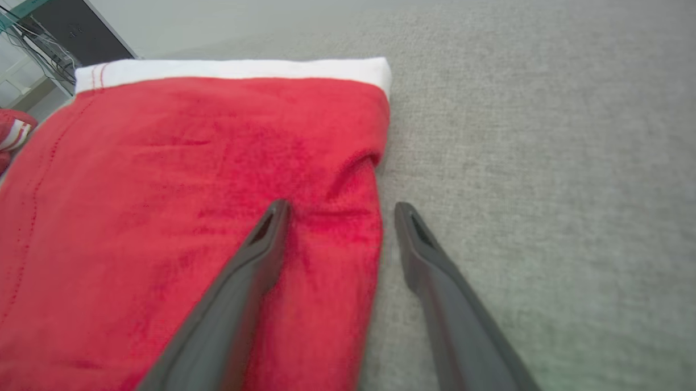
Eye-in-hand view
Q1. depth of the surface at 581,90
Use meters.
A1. 0.112

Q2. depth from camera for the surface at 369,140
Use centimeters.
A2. 10.1

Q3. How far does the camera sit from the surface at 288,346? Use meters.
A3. 0.075

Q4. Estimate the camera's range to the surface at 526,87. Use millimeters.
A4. 121

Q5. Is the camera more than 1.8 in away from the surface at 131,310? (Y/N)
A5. Y

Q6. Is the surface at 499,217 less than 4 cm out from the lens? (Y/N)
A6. N

